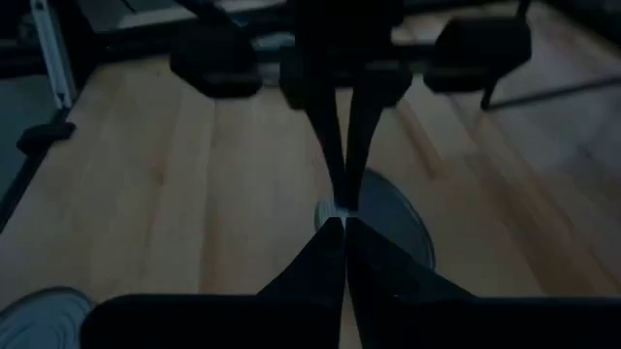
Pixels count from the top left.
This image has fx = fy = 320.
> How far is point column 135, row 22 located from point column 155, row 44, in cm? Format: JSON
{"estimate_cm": 10.3}
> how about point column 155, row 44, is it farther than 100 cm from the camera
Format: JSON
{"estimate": false}
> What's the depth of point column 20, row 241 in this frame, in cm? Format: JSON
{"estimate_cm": 28.8}
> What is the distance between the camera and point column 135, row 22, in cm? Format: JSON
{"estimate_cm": 55.1}
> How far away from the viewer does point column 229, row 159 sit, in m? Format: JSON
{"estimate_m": 0.334}
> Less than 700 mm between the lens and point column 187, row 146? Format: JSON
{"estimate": true}
